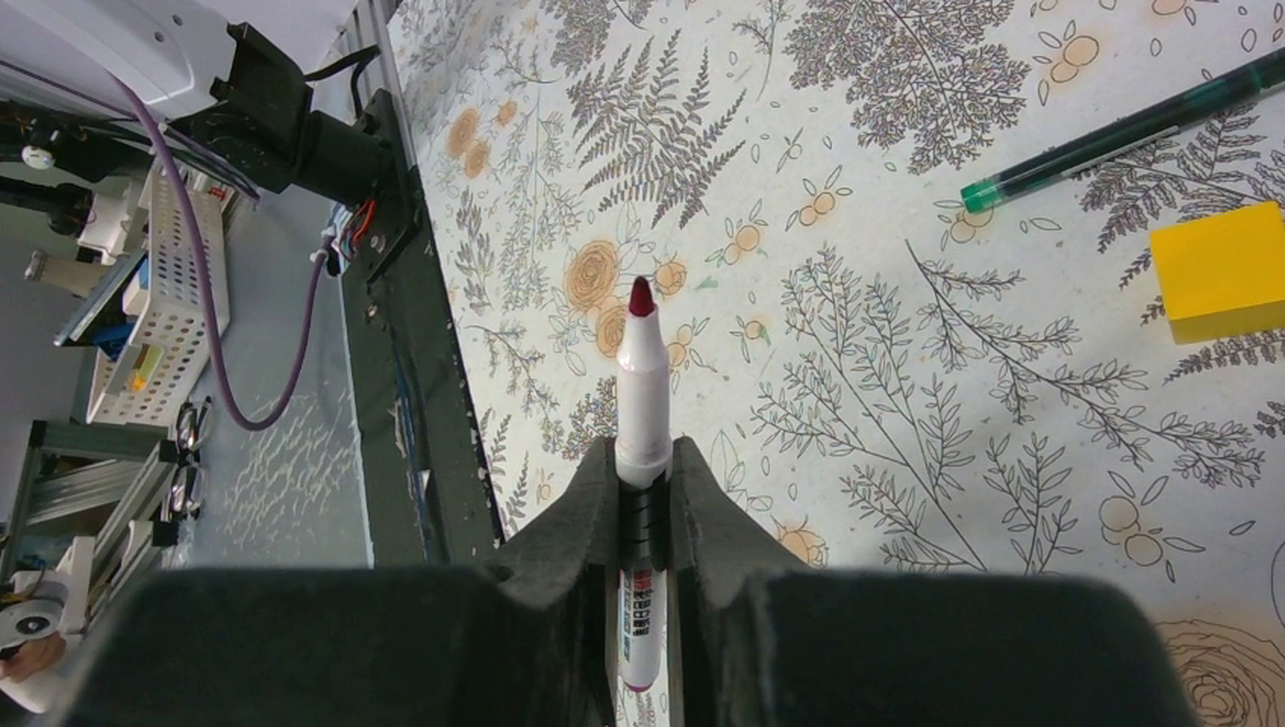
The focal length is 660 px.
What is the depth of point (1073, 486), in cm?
18.9
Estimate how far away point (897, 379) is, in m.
0.231
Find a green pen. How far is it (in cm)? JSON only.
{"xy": [1163, 120], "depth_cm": 18.9}
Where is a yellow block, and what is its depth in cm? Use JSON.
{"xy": [1216, 253], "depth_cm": 15.9}
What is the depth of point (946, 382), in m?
0.220
